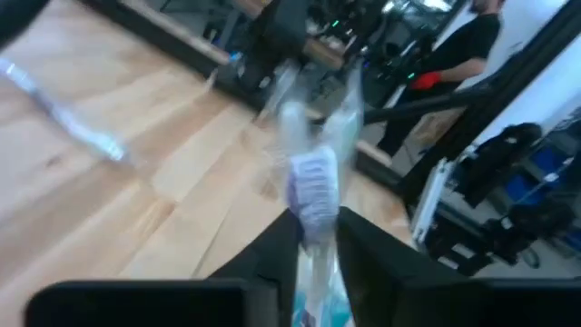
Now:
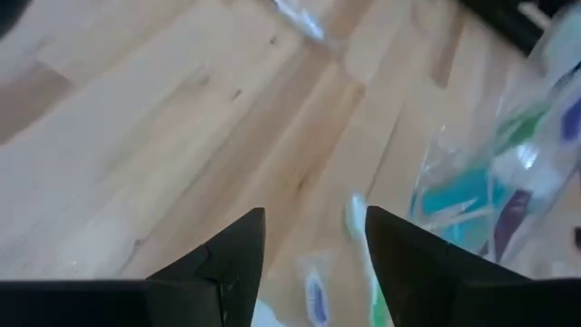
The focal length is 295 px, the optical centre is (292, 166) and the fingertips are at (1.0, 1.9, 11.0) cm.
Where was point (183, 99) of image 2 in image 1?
out of view
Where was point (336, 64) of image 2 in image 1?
[141, 182]
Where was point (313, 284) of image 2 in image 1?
out of view
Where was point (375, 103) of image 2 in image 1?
[186, 218]
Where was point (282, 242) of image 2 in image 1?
out of view
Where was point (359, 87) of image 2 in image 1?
[167, 204]
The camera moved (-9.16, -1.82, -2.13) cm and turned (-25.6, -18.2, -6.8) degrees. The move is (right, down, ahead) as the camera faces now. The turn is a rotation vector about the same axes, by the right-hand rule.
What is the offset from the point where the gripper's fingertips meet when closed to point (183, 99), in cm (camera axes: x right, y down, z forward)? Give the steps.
Match in image 1: out of view, so can't triangulate
Depth by eye ≈ 22.5 cm
Right of the camera = (x − centre x) × depth ÷ focal length = (183 − 292) × 22.5 ÷ 295 = -8.3 cm
Down from the camera = (y − centre y) × depth ÷ focal length = (99 − 166) × 22.5 ÷ 295 = -5.1 cm
Offset = (right, down, depth) − fingertips = (-8.3, -5.1, 22.5) − (1.0, 1.9, 11.0) = (-9.3, -7.0, 11.5) cm
If I closed now, would that point be between the fingertips? no
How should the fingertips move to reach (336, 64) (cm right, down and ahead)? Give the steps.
Match in image 1: (141, 182)
Lens distortion: small
Corrected for the turn = (141, 182) rotated by (25.6, 18.2, 6.8) degrees = (246, 36)
Shift in x = 246 − 336 = -90 px
Pixels from centre = 246 − 292 = -46 px
Depth = (focal length × move right − pixels from centre × move ahead) ÷ shift = (295 × (-9.16) − (-46) × (-2.13)) ÷ (-90) = (-2702.2 − 97.98) ÷ (-90) = -2800.18 ÷ (-90) = 31.1 cm
Right of the camera = (x − centre x) × depth ÷ focal length = (336 − 292) × 31.1 ÷ 295 = 4.6 cm
Down from the camera = (y − centre y) × depth ÷ focal length = (64 − 166) × 31.1 ÷ 295 = -10.8 cm
Offset = (right, down, depth) − fingertips = (4.6, -10.8, 31.1) − (1.0, 1.9, 11.0) = (3.6, -12.7, 20.1) cm
If I closed now, would that point be between the fingertips? no
